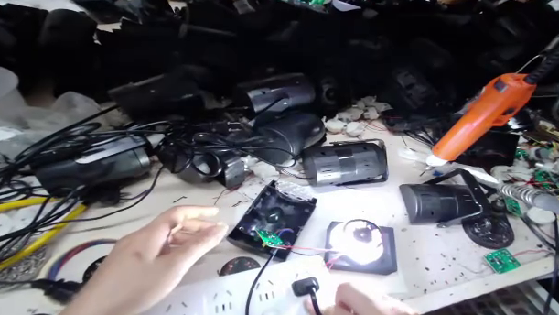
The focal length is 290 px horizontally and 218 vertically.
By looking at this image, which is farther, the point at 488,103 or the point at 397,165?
the point at 397,165

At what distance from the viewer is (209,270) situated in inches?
14.14

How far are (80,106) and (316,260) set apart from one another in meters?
0.441

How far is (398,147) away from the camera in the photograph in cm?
50.0

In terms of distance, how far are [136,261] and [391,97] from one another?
51.8 cm

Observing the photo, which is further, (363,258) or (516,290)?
(516,290)

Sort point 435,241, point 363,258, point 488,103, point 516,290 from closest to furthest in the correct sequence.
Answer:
point 488,103
point 363,258
point 435,241
point 516,290

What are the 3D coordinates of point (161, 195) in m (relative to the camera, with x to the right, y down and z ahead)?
(-0.156, 0.068, 0.429)

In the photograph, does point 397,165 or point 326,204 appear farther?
point 397,165

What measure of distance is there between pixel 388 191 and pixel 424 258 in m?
0.125

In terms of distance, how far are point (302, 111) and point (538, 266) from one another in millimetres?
452

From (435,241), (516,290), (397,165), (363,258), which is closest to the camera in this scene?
(363,258)

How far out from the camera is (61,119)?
0.431 metres

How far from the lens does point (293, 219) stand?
15.56 inches

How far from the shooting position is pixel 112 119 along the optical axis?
0.498 metres

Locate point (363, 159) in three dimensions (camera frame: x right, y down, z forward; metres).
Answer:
(0.120, 0.003, 0.398)

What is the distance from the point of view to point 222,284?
32.4 centimetres

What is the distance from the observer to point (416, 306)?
325 mm

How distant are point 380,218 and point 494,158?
0.822 feet

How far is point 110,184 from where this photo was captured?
0.421 m

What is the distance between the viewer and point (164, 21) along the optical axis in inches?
25.40

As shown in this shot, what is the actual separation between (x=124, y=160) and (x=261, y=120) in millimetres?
185

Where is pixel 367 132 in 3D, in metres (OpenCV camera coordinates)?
(0.170, -0.062, 0.531)
